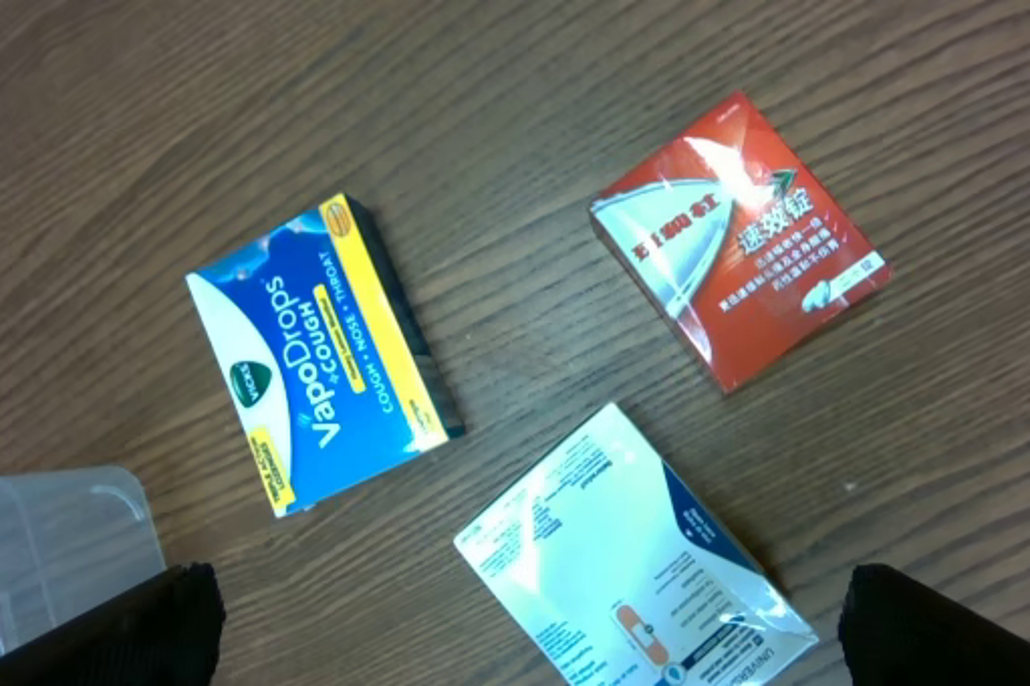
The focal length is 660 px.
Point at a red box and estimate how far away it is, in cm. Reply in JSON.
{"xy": [726, 231], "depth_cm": 23.7}
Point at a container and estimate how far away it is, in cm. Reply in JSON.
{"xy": [11, 547], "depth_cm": 22.4}
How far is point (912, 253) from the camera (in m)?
0.252
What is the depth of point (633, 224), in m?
0.244
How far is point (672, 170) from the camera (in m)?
0.242
